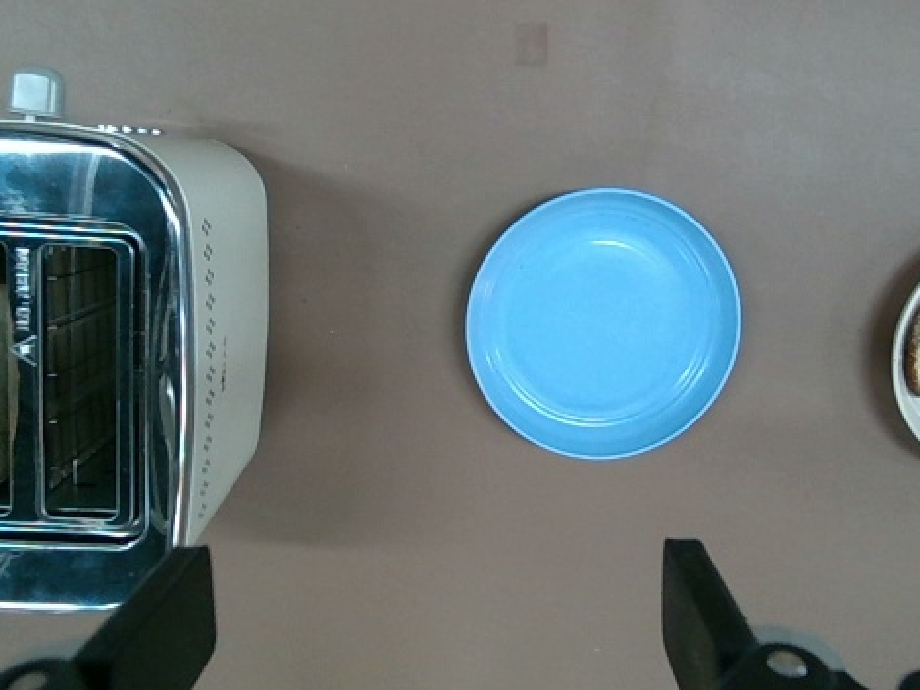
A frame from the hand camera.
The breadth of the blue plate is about 20 cm.
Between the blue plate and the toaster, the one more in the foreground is the toaster.
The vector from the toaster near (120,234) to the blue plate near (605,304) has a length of 33 cm.
